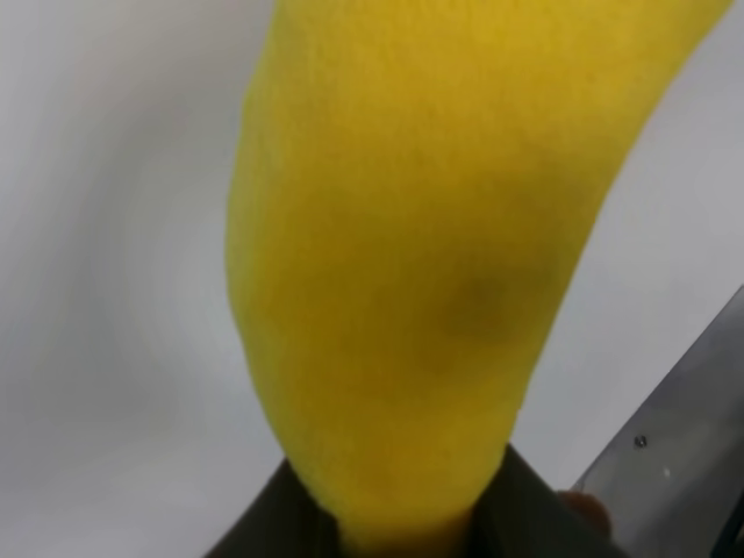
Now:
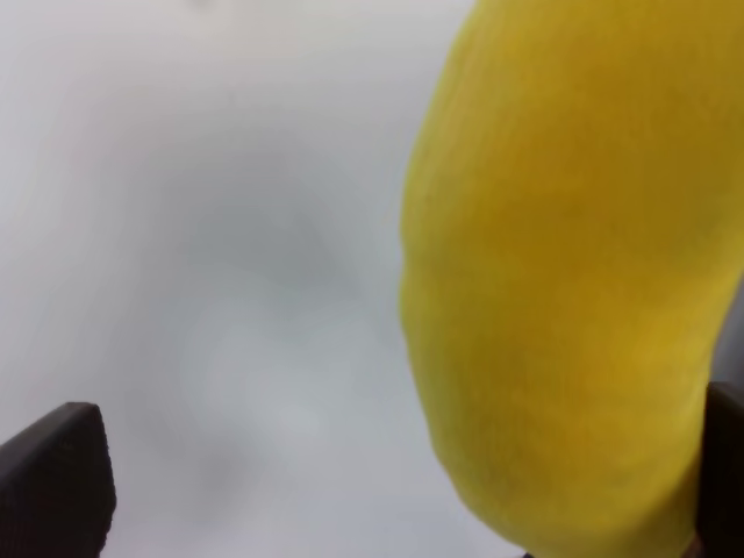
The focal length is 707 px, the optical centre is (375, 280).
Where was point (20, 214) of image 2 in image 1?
[125, 52]
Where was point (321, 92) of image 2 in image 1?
out of view
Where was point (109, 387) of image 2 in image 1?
[190, 247]
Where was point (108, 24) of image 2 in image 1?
out of view
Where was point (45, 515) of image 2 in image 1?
on the gripper
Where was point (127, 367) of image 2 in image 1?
[210, 230]
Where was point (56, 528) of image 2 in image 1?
on the gripper
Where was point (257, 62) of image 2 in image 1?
out of view
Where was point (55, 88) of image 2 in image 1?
out of view
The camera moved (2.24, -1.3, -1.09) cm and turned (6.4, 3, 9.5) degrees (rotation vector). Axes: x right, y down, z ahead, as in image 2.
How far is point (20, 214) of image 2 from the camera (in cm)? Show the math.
Same point in image 1: (125, 52)
Lens distortion: small
Corrected for the turn = (125, 52) rotated by (-6.4, -3, -9.5) degrees = (62, 179)
Parallax in x = 62 − 20 = 42 px
Pixels from centre = 62 − 375 = -313 px
Depth = (focal length × move right − pixels from centre × move ahead) ÷ parallax = (707 × 2.24 − (-313) × (-1.09)) ÷ 42 = (1583.68 − 341.17) ÷ 42 = 1242.51 ÷ 42 = 29.6 cm
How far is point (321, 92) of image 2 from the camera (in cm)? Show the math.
Same point in image 1: out of view, so can't triangulate
Depth ≈ 30.6 cm
